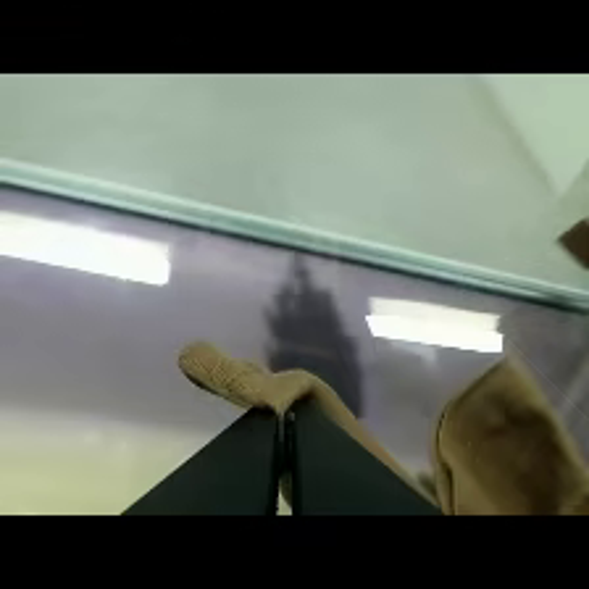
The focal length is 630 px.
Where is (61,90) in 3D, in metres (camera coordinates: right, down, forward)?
(-0.339, -0.342, 1.006)

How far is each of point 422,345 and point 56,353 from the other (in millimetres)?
520

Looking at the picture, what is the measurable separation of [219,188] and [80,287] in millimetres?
343

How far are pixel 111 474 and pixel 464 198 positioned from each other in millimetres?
865

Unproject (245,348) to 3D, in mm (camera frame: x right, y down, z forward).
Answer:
(-39, 59, 849)

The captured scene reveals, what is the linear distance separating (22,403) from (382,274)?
596 millimetres

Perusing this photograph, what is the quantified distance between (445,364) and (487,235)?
388 mm

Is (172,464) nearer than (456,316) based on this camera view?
Yes

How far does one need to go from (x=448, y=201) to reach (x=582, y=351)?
1.210ft

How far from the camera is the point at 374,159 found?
1.175m

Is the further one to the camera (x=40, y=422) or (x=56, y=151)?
(x=56, y=151)

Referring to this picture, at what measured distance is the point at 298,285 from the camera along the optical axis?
3.184ft

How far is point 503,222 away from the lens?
1226mm

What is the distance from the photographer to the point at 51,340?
769 millimetres

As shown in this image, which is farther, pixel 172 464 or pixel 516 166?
pixel 516 166

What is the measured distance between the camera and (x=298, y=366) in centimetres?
85.2

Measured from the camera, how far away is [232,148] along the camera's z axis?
3.618 feet

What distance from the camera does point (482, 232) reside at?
121.1 cm

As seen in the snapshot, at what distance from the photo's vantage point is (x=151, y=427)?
2.380ft

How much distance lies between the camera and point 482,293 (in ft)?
3.573

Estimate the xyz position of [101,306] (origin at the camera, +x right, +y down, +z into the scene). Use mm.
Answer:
(-228, 2, 830)
